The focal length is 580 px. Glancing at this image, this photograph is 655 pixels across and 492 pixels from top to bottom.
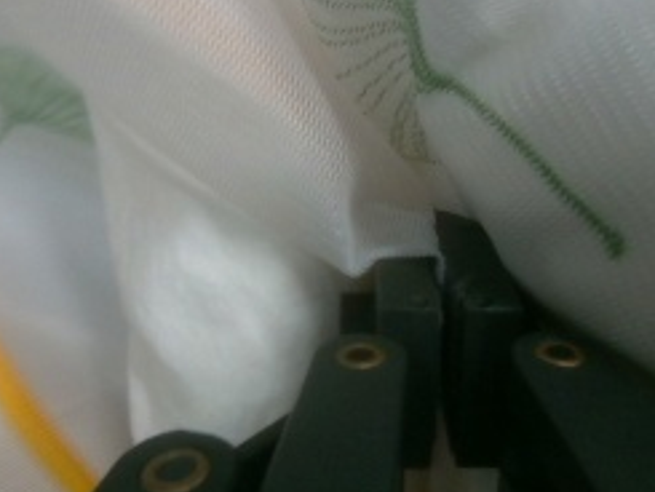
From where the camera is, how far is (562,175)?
69 mm

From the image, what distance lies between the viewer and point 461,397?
7.9 centimetres

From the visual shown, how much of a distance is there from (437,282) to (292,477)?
43 mm

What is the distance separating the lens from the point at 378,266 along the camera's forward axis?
0.304 ft

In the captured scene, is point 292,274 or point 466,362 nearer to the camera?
point 466,362

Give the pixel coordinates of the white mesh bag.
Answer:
(204, 143)

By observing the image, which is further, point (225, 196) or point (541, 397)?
point (225, 196)

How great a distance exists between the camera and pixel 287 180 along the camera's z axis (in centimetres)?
9.1

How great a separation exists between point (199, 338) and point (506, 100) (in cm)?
6.0

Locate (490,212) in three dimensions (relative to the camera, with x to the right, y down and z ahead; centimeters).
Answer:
(2.4, -0.5, 8.3)

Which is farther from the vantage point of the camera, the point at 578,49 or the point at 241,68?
the point at 241,68

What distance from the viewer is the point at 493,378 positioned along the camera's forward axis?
7.8 centimetres

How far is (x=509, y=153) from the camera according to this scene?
0.243ft

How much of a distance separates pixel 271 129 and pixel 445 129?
26 millimetres

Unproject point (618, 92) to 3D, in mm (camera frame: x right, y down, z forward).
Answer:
(31, -17, 60)

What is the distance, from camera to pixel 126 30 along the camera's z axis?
9.0 cm

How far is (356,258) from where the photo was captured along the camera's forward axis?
0.310 ft
